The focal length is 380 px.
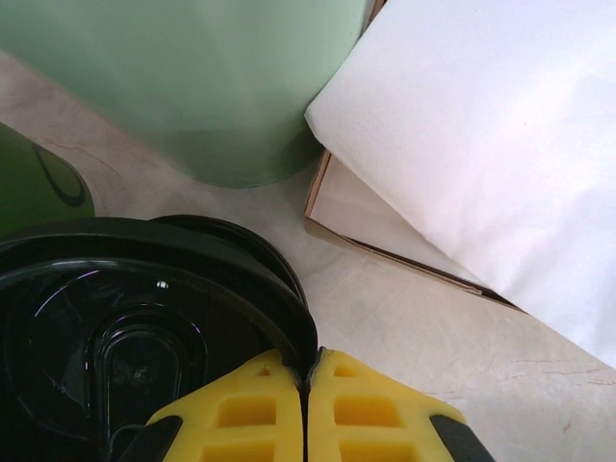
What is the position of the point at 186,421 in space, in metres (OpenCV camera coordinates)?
(-0.019, 0.031, 0.062)

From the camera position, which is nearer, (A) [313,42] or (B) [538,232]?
(A) [313,42]

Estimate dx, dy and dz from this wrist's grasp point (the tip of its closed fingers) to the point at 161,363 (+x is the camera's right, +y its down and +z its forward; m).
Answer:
(-0.038, 0.000, 0.007)

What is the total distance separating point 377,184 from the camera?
0.121m

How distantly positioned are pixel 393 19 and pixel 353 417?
0.359 feet

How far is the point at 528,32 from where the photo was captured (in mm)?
125

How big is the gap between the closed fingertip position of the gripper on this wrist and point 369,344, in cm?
8.1

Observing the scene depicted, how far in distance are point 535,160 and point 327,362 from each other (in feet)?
0.335

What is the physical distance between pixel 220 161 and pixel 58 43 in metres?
0.073

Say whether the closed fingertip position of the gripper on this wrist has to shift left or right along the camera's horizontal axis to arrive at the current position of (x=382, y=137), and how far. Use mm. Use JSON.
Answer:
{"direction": "right", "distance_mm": 24}

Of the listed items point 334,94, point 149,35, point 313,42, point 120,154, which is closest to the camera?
point 149,35

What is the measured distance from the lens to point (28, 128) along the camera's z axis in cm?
18.2

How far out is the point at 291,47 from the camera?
0.269 feet

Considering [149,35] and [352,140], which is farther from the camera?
[352,140]

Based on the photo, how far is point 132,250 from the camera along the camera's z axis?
0.224 feet

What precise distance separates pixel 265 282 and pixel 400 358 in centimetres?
11.2

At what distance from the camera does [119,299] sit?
0.093 metres

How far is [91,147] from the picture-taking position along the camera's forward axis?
180mm

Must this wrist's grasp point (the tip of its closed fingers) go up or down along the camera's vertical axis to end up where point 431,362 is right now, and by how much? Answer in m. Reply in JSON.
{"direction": "down", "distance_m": 0.022}

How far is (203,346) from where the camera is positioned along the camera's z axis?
0.100m

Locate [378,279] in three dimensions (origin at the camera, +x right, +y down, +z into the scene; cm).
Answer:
(3.4, 2.1, 17.0)

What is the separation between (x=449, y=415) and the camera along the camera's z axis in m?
0.063

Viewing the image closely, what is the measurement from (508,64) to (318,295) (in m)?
0.114

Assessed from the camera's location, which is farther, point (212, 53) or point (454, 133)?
point (454, 133)

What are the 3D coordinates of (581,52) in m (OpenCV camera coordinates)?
(0.096, -0.062, 0.129)

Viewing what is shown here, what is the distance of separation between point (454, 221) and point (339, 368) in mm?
71

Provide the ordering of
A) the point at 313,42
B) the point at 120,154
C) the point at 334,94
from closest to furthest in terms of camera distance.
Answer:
the point at 313,42, the point at 334,94, the point at 120,154
